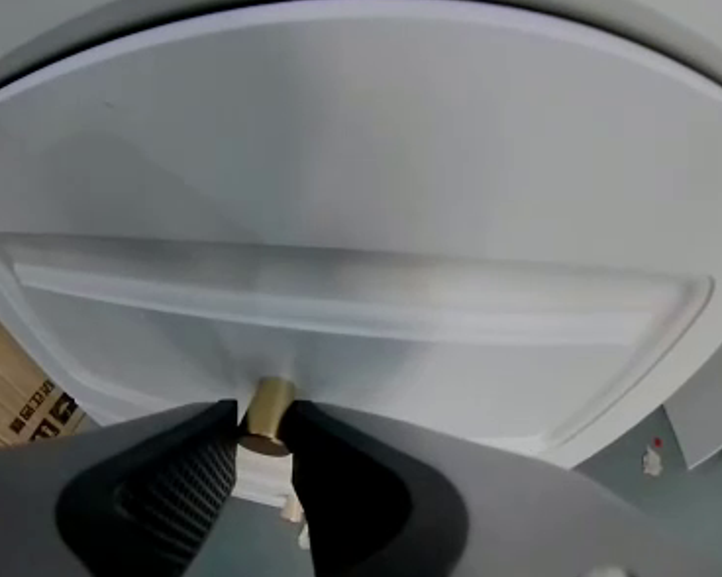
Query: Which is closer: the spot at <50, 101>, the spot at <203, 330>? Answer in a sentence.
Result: The spot at <50, 101> is nearer the lens.
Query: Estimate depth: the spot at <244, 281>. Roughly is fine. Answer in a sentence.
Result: It's 8 cm away.
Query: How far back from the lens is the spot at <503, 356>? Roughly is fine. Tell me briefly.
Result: Depth: 11 cm.
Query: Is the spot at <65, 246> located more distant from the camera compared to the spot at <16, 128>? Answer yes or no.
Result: Yes
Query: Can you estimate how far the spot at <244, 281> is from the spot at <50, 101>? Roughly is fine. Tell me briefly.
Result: Looks like 8 cm.
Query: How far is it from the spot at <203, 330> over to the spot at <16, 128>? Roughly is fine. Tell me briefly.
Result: ~9 cm
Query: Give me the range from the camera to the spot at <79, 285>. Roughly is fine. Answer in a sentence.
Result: That's 8 cm.
